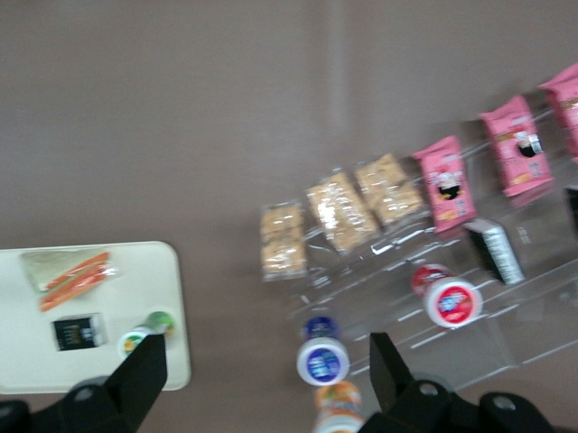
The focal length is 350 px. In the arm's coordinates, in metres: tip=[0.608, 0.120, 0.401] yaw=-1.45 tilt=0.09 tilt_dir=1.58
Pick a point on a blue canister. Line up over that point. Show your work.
Blue canister: at (322, 359)
Going straight down, the gripper lands at: (310, 220)
Gap right in the image ≈ 0.020 m
Gap up in the image ≈ -0.143 m
Image right, in the arm's axes = (cos(yaw), sin(yaw)) = (cos(-1.45), sin(-1.45)) = (0.121, -0.993)
Image up, in the arm's axes = (-sin(yaw), cos(yaw)) = (0.993, 0.121)
Move = gap right × image right + gap up × image up = 0.020 × (0.121, -0.993) + (-0.143) × (0.993, 0.121) = (-0.140, -0.037) m
New position = tip + move = (0.608, 0.120) + (-0.140, -0.037) = (0.468, 0.083) m
Length of the move = √((-0.140)² + (-0.037)²) = 0.145 m
Lined up already (within 0.02 m)? 0.145 ≥ 0.02, so no
